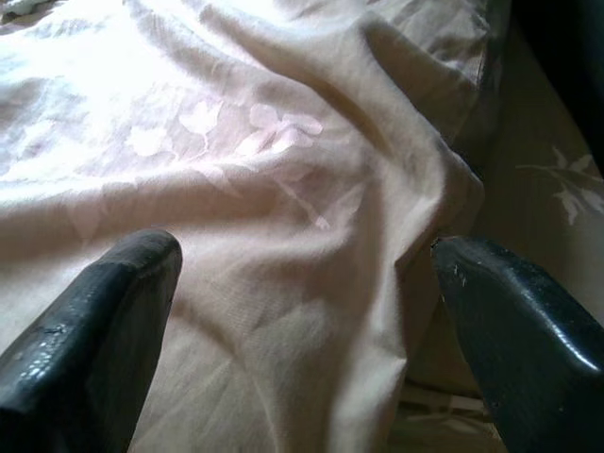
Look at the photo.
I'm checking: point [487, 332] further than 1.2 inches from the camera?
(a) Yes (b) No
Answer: a
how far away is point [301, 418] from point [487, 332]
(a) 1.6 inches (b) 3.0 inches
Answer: b
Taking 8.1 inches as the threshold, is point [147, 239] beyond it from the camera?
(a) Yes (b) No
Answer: b
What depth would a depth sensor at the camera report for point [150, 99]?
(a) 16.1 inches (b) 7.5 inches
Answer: b
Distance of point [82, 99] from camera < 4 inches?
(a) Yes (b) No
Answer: b
